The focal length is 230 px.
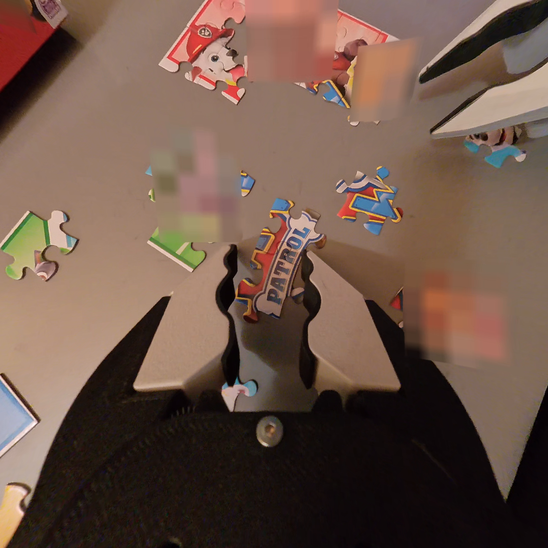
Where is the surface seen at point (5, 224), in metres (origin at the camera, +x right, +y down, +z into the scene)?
(-0.176, -0.032, 0.151)

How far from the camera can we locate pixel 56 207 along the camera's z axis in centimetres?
15.5

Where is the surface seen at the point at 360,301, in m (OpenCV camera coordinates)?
(0.035, 0.011, 0.093)

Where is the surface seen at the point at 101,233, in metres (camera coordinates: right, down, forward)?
(-0.115, -0.027, 0.154)

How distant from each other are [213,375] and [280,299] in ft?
0.292

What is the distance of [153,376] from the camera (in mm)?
65

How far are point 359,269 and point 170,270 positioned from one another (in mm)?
127

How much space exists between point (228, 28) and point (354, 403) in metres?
0.262

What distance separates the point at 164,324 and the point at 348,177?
154mm

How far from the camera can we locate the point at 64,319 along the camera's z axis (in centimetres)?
14.5

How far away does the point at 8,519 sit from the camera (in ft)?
0.419

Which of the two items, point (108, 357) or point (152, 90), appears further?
point (152, 90)

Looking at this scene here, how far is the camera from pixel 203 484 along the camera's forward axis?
43 mm

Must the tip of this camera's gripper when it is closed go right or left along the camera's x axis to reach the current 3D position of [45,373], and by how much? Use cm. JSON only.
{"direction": "left", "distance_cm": 13.9}

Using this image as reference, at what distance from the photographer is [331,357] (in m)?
0.070

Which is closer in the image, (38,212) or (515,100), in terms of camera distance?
(515,100)

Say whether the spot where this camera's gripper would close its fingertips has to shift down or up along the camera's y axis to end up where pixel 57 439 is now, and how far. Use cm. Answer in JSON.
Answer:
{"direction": "down", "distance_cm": 5.2}

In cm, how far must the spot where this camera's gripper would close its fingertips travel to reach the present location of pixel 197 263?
5.2

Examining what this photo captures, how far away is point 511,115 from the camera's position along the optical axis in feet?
0.379

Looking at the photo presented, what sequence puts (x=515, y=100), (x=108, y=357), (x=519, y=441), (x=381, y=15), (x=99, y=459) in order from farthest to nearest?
(x=381, y=15)
(x=519, y=441)
(x=515, y=100)
(x=108, y=357)
(x=99, y=459)

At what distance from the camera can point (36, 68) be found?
6.61 inches

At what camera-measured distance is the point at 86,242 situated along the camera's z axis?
15.3 centimetres

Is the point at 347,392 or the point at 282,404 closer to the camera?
the point at 347,392

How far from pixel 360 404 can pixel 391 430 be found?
12 millimetres

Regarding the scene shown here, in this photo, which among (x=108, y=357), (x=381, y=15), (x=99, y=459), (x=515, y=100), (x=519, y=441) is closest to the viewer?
(x=99, y=459)

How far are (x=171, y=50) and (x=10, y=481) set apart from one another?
0.984 ft

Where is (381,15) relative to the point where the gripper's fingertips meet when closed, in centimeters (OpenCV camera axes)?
(8.7, -19.5, 3.4)
